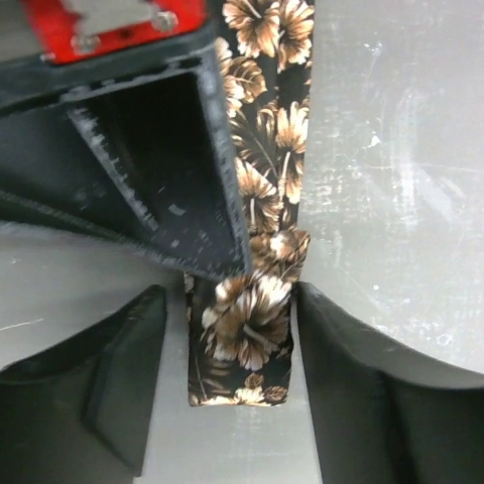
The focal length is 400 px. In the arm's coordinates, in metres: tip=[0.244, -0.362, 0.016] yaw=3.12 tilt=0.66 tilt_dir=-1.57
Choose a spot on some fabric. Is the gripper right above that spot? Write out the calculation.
Fabric: at (238, 317)
Spot straight below the gripper: (229, 293)
Gap right in the picture: about 0.004 m
Gap up in the picture: about -0.003 m
Picture right, in the arm's axes = (cos(yaw), sin(yaw)) = (cos(3.12), sin(3.12)) = (-1.000, 0.022)
Picture up, in the arm's axes = (-sin(yaw), cos(yaw)) = (-0.022, -1.000)
Move = gap right * picture right + gap up * picture up = 0.004 * (-1.000, 0.022) + (-0.003) * (-0.022, -1.000) = (-0.004, 0.003) m
Target = tip + move = (0.244, -0.362) + (-0.004, 0.003) = (0.240, -0.359) m
Distance to move = sqrt((-0.004)^2 + 0.003^2) = 0.005 m
Lined up (within 0.02 m)? 0.005 < 0.02, so yes
